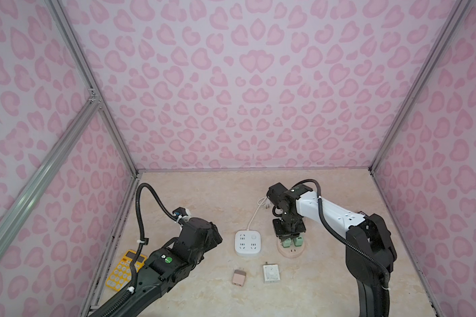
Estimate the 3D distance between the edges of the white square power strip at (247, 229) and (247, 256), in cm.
10.4
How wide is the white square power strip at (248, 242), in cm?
10.2
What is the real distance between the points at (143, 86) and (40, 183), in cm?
49.4
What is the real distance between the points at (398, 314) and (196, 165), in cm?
100.7
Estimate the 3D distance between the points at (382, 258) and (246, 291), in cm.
47.4
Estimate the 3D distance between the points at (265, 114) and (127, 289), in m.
0.821
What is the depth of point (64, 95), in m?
0.803
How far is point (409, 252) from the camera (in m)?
1.000
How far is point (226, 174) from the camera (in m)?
1.221
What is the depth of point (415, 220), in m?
0.999
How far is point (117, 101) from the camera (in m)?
0.985
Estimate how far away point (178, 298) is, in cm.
85.5
